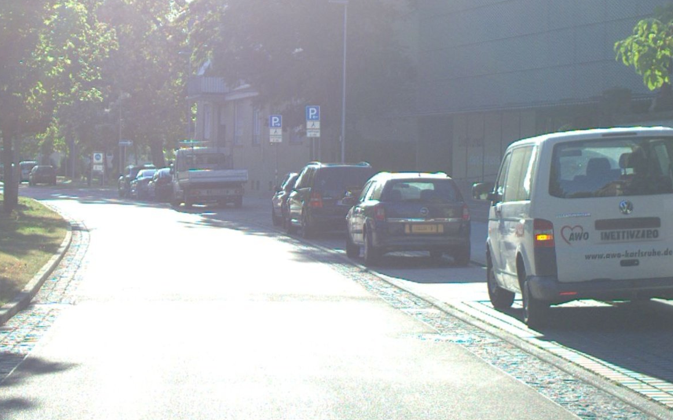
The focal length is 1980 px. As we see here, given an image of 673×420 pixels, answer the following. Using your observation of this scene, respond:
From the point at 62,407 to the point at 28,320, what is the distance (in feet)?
24.7

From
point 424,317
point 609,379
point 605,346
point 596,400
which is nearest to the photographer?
point 596,400

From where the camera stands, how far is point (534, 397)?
1339cm

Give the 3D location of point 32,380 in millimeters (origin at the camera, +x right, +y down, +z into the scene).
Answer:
(-2143, 1197, 13940)

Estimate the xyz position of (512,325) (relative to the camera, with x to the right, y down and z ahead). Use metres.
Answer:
(1.79, 1.16, 20.24)

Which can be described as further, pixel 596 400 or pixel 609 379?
pixel 609 379

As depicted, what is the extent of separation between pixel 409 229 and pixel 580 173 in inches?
483

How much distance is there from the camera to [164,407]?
12323 millimetres

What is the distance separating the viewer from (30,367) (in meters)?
14.9

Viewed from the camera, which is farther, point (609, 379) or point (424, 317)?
point (424, 317)

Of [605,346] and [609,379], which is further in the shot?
[605,346]

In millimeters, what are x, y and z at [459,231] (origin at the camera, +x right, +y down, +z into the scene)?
(1953, 342, 31543)

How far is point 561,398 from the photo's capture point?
532 inches

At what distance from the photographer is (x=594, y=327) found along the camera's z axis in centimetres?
1988

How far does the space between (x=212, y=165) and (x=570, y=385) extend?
182ft

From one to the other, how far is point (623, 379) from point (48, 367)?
431cm

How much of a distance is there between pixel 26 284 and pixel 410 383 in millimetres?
10818

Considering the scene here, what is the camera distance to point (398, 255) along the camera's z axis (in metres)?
33.6

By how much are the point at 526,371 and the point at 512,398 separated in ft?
7.11

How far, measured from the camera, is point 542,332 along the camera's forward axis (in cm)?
1920

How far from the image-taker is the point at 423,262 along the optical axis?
104 ft

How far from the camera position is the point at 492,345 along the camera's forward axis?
59.0ft

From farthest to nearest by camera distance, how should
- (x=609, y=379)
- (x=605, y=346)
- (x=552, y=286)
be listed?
1. (x=552, y=286)
2. (x=605, y=346)
3. (x=609, y=379)
